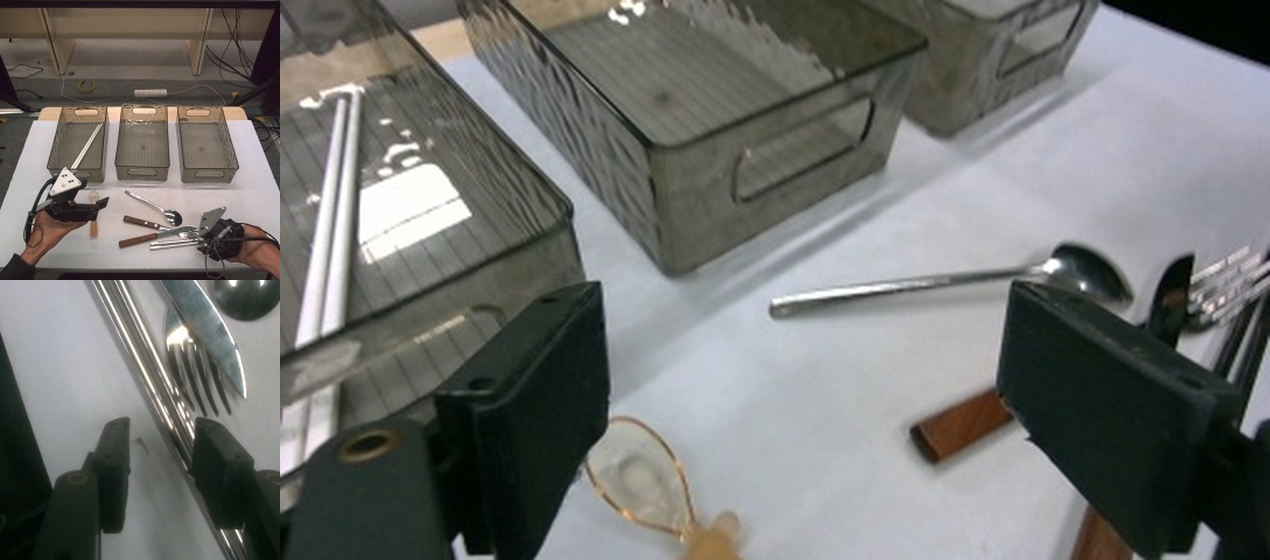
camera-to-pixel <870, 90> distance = 248 millimeters
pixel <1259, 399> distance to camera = 236 millimeters
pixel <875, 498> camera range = 197 millimeters
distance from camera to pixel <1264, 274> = 280 millimeters
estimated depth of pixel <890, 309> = 251 millimeters
